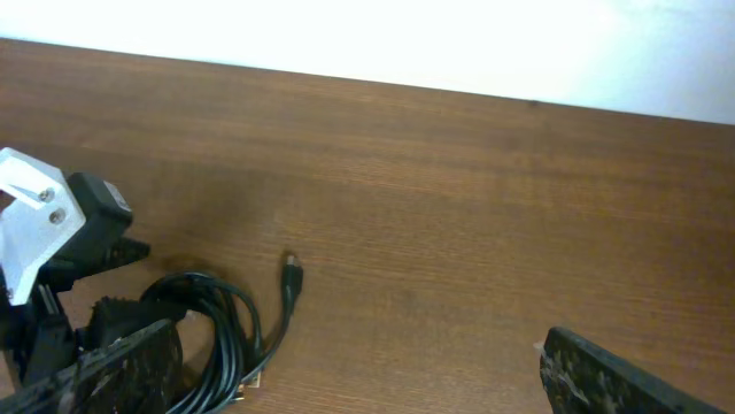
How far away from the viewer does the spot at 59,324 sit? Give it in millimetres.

About 209 mm.

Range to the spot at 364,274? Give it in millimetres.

About 355 mm.

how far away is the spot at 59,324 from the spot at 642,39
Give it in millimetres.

About 531 mm.

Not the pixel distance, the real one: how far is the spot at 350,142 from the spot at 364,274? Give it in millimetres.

About 154 mm.

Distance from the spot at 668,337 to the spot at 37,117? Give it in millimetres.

About 700 mm.

